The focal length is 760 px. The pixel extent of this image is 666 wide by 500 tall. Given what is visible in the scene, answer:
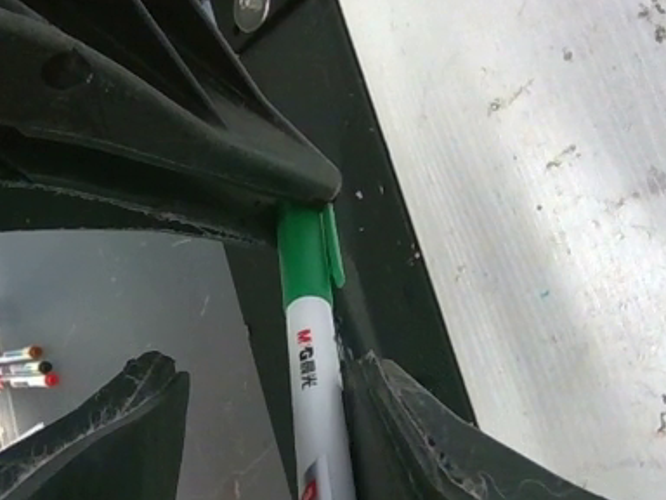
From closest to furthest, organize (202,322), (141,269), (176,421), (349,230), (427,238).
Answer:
1. (176,421)
2. (427,238)
3. (349,230)
4. (202,322)
5. (141,269)

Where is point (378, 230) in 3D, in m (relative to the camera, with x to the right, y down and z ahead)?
(0.022, -0.009, 0.369)

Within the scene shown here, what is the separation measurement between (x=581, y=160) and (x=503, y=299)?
0.065 meters

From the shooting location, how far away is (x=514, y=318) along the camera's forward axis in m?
0.320

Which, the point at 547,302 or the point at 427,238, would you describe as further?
the point at 427,238

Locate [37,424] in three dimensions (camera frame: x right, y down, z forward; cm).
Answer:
(-27.0, 15.9, 66.3)

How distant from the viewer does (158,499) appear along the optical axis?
0.396 feet

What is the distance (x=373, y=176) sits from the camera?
371 millimetres

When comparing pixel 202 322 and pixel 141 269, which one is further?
pixel 141 269

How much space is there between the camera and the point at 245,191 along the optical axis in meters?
0.176

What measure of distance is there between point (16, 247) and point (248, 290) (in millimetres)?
342

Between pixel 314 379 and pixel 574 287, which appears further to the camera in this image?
pixel 574 287

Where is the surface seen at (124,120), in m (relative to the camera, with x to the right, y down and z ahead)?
(-0.040, -0.025, 0.143)

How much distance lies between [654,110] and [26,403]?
596mm

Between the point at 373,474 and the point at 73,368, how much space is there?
539 mm

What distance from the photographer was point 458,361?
0.339 meters

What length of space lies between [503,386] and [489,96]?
0.122 metres

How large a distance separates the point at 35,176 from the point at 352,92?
0.252 m

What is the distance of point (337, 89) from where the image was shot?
0.385m

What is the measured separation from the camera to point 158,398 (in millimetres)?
118

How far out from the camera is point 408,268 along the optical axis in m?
0.358

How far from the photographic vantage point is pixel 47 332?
0.635 meters

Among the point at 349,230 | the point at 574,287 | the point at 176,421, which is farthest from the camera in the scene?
the point at 349,230
